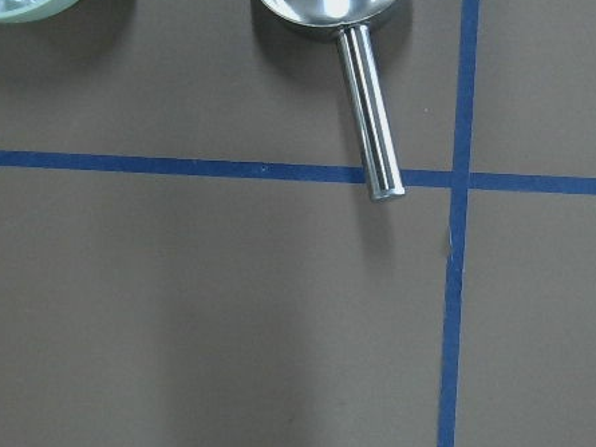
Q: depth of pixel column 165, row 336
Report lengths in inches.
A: 15.1 inches
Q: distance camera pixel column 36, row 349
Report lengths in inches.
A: 15.3 inches
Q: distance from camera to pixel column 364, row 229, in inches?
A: 14.7 inches
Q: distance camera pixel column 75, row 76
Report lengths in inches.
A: 15.2 inches
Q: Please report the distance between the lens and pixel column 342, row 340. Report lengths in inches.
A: 14.7 inches
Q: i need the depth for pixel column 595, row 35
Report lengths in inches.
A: 14.2 inches
